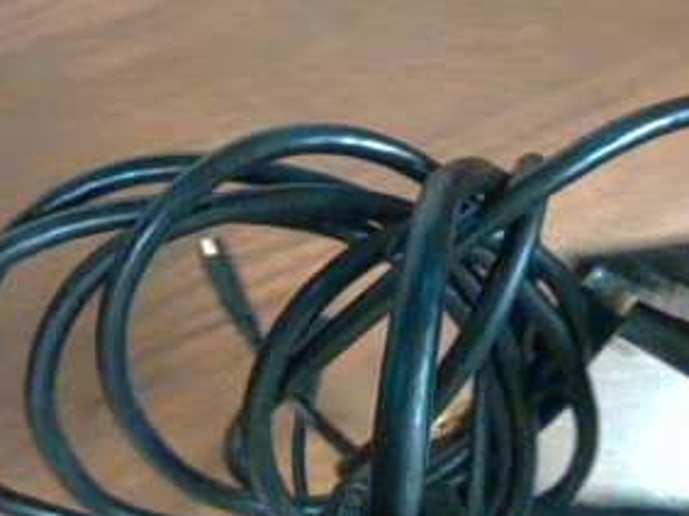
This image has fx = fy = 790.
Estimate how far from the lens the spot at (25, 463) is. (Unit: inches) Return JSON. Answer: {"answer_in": 12.9}
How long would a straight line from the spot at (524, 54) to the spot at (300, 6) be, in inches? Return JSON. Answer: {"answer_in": 5.0}
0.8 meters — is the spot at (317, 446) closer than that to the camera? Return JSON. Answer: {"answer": true}
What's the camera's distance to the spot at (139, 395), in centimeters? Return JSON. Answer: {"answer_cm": 34.3}
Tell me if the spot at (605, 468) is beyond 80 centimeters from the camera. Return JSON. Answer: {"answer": false}
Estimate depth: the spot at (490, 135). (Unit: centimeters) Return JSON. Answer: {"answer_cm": 41.8}
